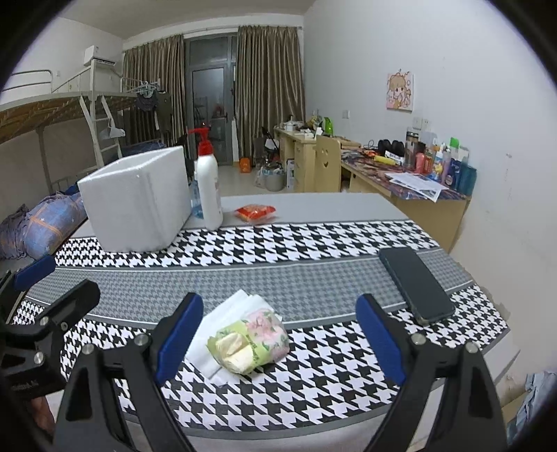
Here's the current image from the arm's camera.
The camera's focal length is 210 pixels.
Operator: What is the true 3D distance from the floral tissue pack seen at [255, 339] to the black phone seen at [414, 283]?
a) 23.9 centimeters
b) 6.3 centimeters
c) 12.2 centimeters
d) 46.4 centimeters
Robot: a) 23.9 centimeters
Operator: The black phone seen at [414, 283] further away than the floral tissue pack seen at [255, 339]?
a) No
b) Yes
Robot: b) Yes
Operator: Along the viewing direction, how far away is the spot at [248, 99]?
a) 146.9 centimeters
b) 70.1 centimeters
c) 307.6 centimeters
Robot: c) 307.6 centimeters
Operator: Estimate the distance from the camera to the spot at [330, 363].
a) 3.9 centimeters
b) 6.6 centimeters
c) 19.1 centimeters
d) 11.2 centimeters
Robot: c) 19.1 centimeters
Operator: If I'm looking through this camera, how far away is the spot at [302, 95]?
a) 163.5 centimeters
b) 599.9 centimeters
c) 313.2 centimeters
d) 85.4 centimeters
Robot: c) 313.2 centimeters
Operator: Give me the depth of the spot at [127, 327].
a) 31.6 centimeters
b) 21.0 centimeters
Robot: b) 21.0 centimeters
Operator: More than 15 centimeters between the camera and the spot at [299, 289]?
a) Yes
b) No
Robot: a) Yes
